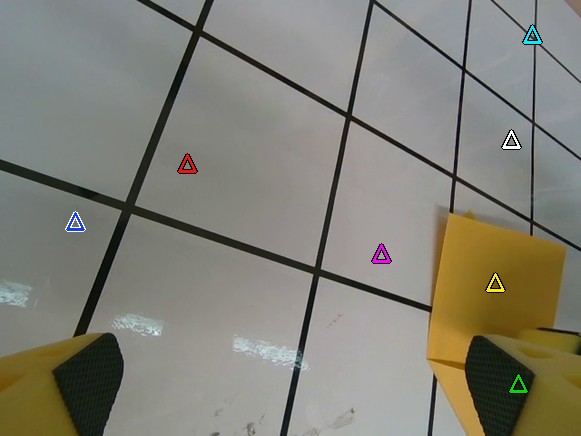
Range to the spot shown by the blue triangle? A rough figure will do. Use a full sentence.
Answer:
From the viewpoint of this photo, the spot shown by the blue triangle is 0.14 m away.
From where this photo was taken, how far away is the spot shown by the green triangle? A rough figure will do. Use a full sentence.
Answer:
The camera sees the spot shown by the green triangle at a depth of 0.07 m.
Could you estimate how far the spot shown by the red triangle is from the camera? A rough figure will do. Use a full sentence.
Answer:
From the viewpoint of this photo, the spot shown by the red triangle is 0.17 m away.
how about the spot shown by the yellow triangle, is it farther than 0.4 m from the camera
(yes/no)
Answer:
No.
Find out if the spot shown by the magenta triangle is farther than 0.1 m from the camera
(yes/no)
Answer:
Yes.
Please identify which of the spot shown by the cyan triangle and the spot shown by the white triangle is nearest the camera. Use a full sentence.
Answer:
In the comparison between the spot shown by the cyan triangle and the spot shown by the white triangle, the closer to the camera is the spot shown by the white triangle.
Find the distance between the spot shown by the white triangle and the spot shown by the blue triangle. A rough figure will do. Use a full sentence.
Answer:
As the crow flies, the spot shown by the white triangle to the spot shown by the blue triangle is 0.33 m.
